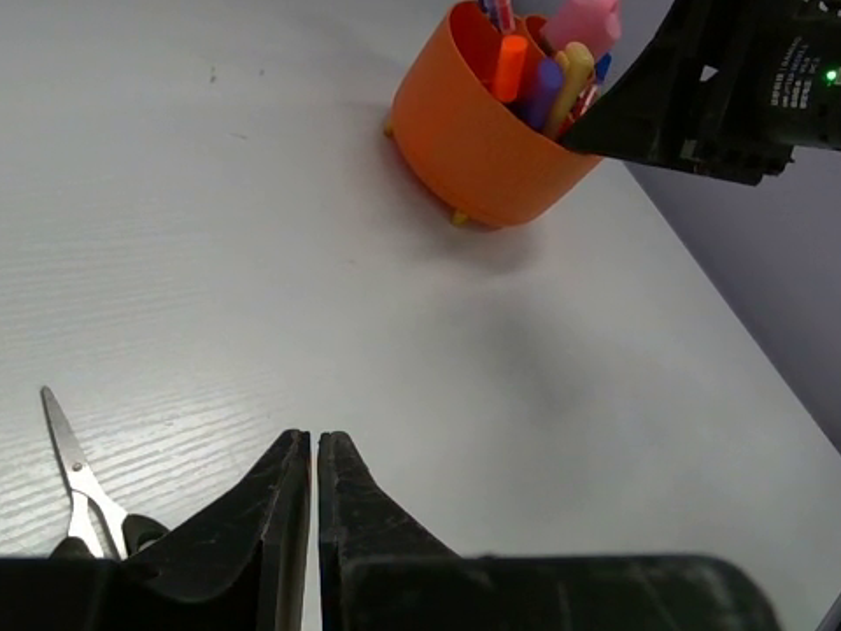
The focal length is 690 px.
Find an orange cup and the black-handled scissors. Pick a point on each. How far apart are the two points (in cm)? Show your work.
Orange cup: pixel (477, 155), depth ≈ 45.2 cm
Black-handled scissors: pixel (130, 531), depth ≈ 27.1 cm
Difference in the image plane ≈ 26.9 cm
Depth difference = 45.2 - 27.1 = 18.1 cm
Straight-line distance = sqrt(difference in the image plane^2 + depth difference^2) = sqrt(26.9^2 + 18.1^2) = 32.4 cm
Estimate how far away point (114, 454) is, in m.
0.288
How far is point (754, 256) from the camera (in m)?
0.700
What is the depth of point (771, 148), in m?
0.349
